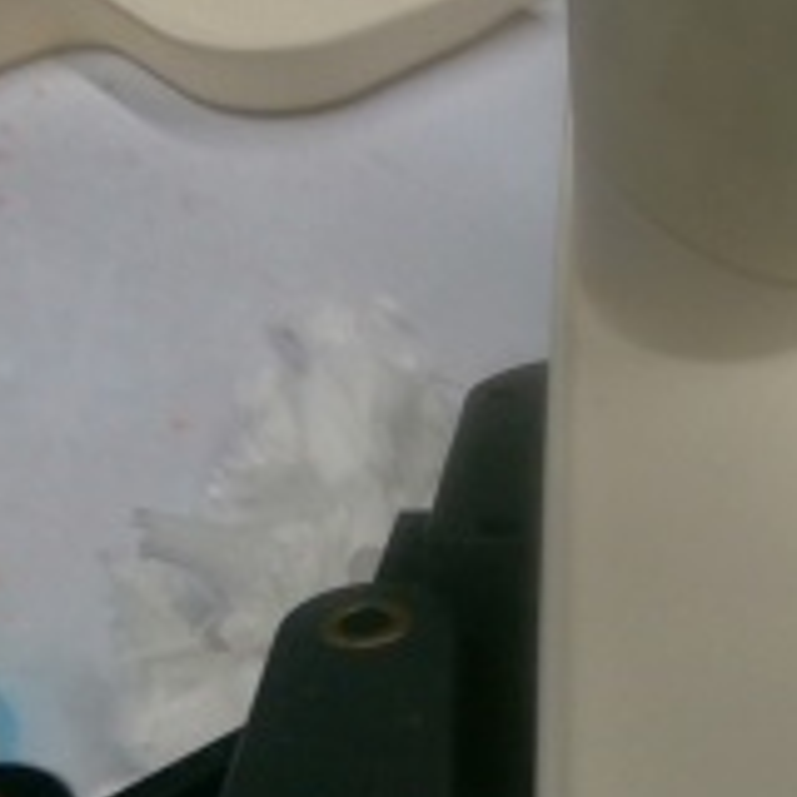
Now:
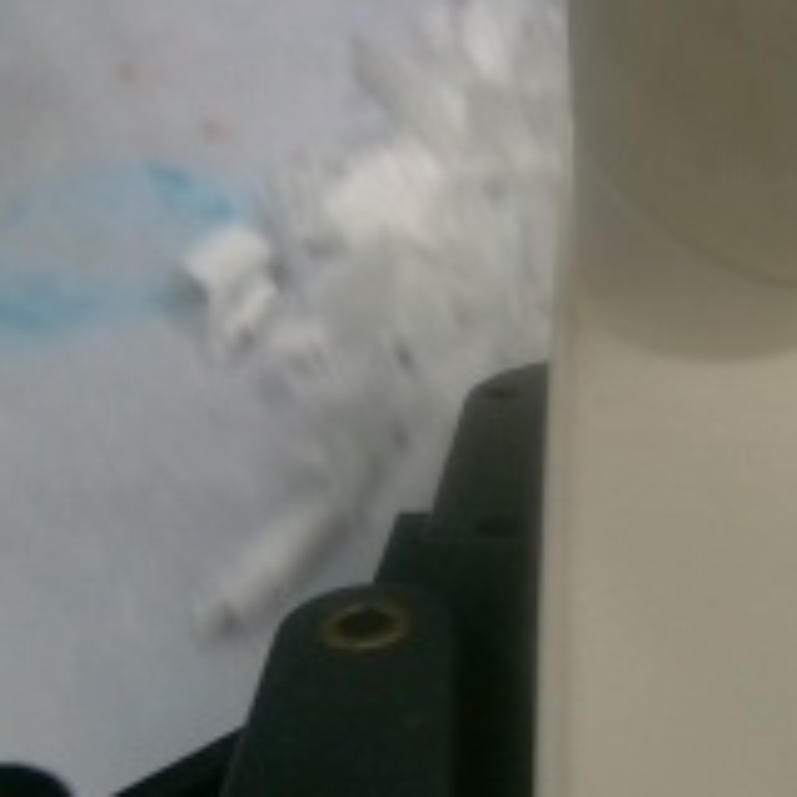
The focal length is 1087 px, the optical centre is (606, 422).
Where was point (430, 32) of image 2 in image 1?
[258, 391]
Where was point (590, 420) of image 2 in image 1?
moved
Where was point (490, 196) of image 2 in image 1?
hidden
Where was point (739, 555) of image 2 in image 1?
moved
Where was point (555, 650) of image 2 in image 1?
moved
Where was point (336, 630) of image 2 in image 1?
on the gripper
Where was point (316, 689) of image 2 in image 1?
on the gripper
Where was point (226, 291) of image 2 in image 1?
out of view
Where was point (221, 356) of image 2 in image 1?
out of view
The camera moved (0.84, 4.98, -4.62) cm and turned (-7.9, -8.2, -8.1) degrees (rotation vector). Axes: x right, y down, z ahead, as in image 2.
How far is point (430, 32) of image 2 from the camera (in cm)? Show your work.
Match in image 1: (258, 391)
Lens distortion: small
Without the rotation = (258, 391) rotated by (7.9, 8.2, 8.1) degrees = (437, 206)
Shift in y = 206 - 32 = 174 px
Pixels from centre = 206 - 422 = -216 px
Depth = (focal length · move down - pixels from centre · move ahead) / shift = (1087 · 4.98 - (-216) · (-4.62)) / 174 = (5413.26 - 997.92) / 174 = 4415.34 / 174 = 25.4 cm
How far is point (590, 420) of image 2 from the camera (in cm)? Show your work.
Match in image 1: it moved, so can't triangulate
Depth ≈ 8.8 cm
